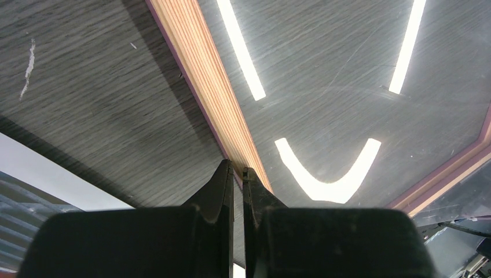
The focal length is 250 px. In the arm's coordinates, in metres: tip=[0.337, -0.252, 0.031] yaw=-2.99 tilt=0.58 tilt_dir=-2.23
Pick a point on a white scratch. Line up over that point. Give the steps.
White scratch: pixel (29, 69)
Where the gripper would land: (229, 156)
Offset right in the image ≈ -0.085 m
Offset up in the image ≈ 0.064 m
Image right, in the arm's axes = (cos(yaw), sin(yaw)) = (cos(-2.99), sin(-2.99)) = (-0.989, -0.151)
Image up, in the arm's axes = (-sin(yaw), cos(yaw)) = (0.151, -0.989)
Move = offset right · image right + offset up · image up = -0.085 · (-0.989, -0.151) + 0.064 · (0.151, -0.989) = (0.094, -0.050) m
Goal = tip + move = (0.337, -0.252) + (0.094, -0.050) = (0.431, -0.302) m
Length of the move = √(0.094² + (-0.050)²) = 0.106 m
Lined up before moving (within 0.02 m)? 0.106 ≥ 0.02, so no
